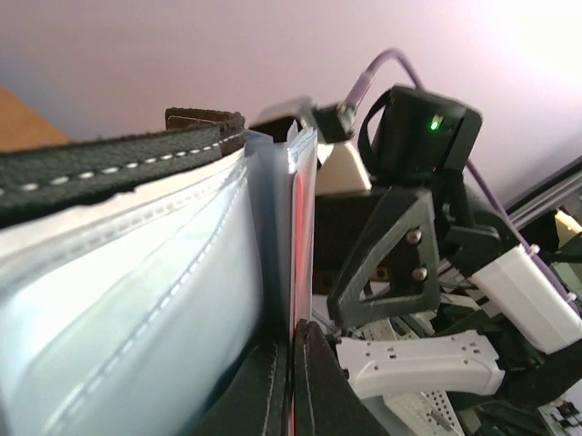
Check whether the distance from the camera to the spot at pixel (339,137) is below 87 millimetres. No
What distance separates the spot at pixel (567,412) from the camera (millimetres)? 2755
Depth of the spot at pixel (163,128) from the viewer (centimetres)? 58.4
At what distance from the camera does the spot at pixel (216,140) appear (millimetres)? 73
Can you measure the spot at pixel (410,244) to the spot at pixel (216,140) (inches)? 5.6
